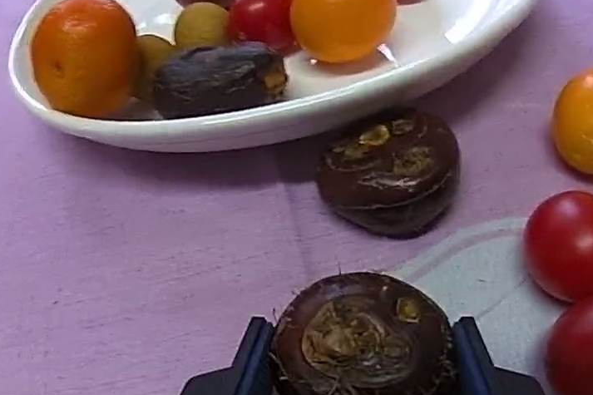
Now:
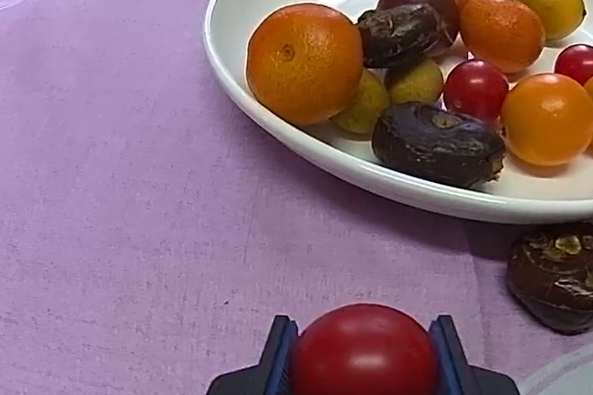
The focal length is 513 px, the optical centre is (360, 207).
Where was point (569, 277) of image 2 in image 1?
[372, 171]
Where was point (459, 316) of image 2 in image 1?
[274, 248]
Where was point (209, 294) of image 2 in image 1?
[40, 299]
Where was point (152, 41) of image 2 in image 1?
out of view
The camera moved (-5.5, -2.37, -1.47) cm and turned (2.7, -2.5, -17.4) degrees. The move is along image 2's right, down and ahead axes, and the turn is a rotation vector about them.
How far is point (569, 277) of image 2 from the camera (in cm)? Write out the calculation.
In image 1: (372, 171)
Lens distortion: too large to triangulate
Depth by eye ≈ 15.4 cm
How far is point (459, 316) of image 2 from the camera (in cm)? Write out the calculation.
In image 1: (274, 248)
Lens distortion: small
Corrected for the turn = (274, 248) rotated by (-2.7, 2.5, 17.4) degrees = (284, 247)
Disparity in x = 284 - 459 = -175 px
Pixels from centre = 284 - 360 = -76 px
Depth = (focal length · move right - pixels from centre · move ahead) / disparity = (513 · (-5.5) - (-76) · (-1.47)) / (-175) = (-2821.5 - 111.72) / (-175) = -2933.22 / (-175) = 16.8 cm
